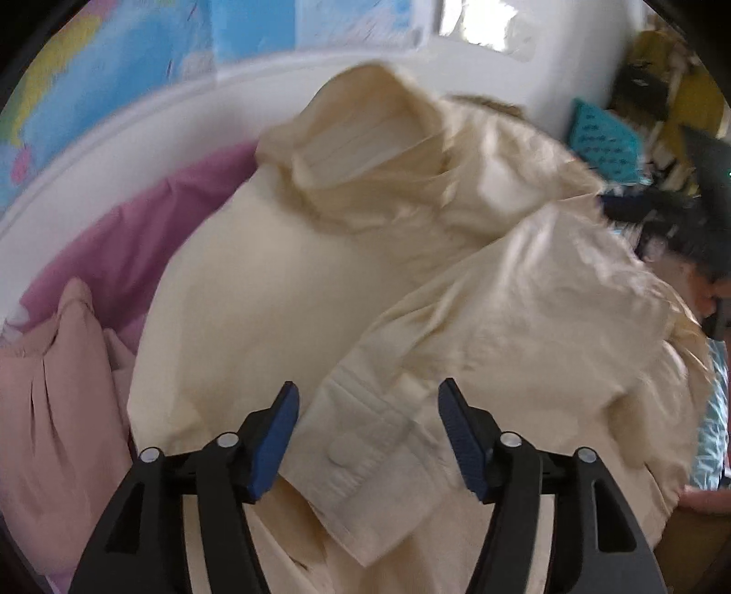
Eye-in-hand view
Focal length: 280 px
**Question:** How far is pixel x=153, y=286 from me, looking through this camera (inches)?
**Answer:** 8.2 in.

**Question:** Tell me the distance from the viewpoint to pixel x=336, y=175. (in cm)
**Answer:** 17.5 cm.

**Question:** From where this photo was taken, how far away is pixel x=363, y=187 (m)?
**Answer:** 0.172 m.

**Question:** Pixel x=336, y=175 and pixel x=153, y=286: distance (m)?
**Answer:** 0.197 m.

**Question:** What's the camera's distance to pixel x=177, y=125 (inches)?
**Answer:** 6.0 in.

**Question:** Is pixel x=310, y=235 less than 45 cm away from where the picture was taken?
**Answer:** Yes.

